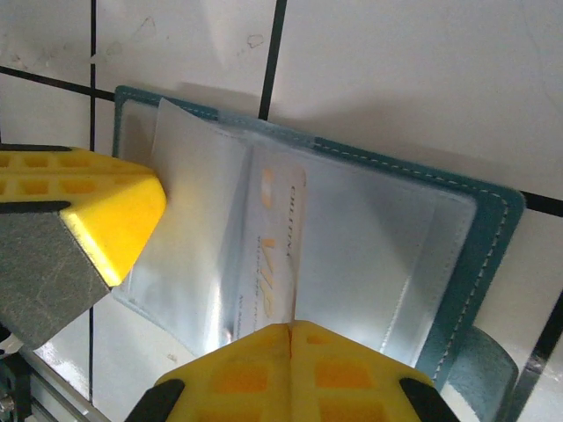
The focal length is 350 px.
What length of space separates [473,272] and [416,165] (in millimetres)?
33

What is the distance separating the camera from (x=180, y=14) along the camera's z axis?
132 millimetres

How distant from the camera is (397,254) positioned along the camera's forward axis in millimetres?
102

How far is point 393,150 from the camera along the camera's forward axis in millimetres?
102

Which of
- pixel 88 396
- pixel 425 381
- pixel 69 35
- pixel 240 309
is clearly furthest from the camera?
pixel 88 396

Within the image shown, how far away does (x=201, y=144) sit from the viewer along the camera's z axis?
0.416ft

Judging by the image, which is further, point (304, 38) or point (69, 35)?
point (69, 35)

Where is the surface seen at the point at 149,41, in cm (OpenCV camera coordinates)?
(-5.4, -7.2, 14.3)

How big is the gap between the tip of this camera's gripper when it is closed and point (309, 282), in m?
0.027

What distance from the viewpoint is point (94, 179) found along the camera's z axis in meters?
0.118

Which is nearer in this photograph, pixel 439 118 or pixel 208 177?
pixel 439 118

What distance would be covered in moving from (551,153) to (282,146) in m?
0.073

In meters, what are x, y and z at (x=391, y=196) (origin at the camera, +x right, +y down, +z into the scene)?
(0.033, -0.005, 0.103)

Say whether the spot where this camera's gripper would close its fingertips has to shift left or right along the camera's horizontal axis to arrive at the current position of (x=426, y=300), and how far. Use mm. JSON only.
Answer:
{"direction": "right", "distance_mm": 41}

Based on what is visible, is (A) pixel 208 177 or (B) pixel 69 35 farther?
(B) pixel 69 35

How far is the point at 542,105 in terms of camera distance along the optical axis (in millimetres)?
83

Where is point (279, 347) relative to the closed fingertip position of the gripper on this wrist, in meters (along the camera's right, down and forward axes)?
(-0.002, -0.005, -0.018)

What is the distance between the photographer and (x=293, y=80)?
11.4 cm

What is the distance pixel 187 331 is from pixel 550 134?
0.144 meters

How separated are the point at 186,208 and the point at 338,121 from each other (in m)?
0.066

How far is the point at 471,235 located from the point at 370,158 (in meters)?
0.035

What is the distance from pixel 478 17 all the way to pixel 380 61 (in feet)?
0.083

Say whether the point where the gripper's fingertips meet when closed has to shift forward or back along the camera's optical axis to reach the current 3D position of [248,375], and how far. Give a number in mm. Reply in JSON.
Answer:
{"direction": "back", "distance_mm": 26}

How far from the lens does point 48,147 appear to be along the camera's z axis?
13.4cm

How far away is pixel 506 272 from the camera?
9.3cm

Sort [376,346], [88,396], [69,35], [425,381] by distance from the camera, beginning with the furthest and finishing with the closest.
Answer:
[88,396] > [69,35] > [376,346] > [425,381]

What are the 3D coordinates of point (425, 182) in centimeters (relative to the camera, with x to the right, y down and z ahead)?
(4.1, -0.9, 9.8)
